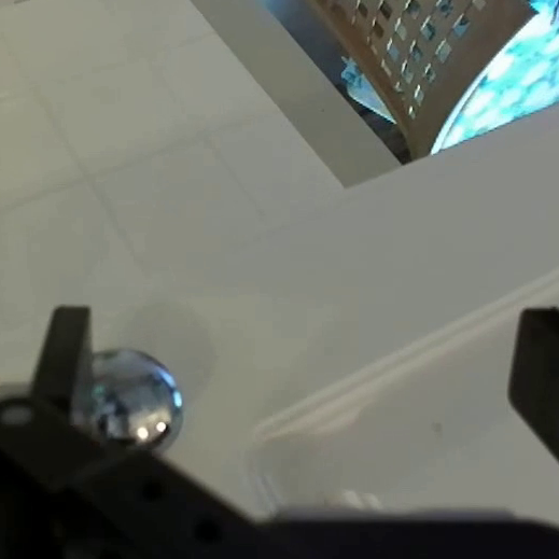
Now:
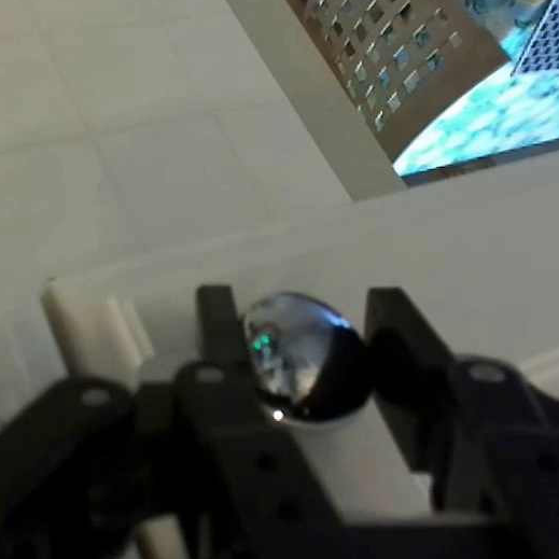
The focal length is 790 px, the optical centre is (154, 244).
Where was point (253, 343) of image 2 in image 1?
[91, 396]
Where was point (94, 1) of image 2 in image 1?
[81, 49]
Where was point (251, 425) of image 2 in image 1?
on the gripper
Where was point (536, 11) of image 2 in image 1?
out of view
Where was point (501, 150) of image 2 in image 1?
out of view
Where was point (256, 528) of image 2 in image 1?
on the gripper
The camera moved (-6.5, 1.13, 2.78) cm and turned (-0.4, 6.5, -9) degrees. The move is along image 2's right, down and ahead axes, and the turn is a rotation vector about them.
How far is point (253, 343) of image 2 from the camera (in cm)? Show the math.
Same point in image 1: (91, 396)
Lens distortion: small
Corrected for the turn = (91, 396) rotated by (0.4, -6.5, 9) degrees = (-23, 374)
Disparity in x = -23 - 253 = -276 px
Pixels from centre = -23 - 154 = -177 px
Depth = (focal length * move right - pixels from centre * move ahead) / disparity = (790 * (-6.5) - (-177) * 2.78) / (-276) = (-5135 - (-492.06)) / (-276) = -4642.94 / (-276) = 16.8 cm
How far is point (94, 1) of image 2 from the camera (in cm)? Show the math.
Same point in image 1: (81, 49)
Lens distortion: small
Corrected for the turn = (81, 49) rotated by (0.4, -6.5, 9) degrees = (22, 24)
Disparity in x = 22 - 94 = -72 px
Pixels from centre = 22 - 154 = -132 px
Depth = (focal length * move right - pixels from centre * move ahead) / disparity = (790 * (-6.5) - (-132) * 2.78) / (-72) = (-5135 - (-366.96)) / (-72) = -4768.04 / (-72) = 66.2 cm
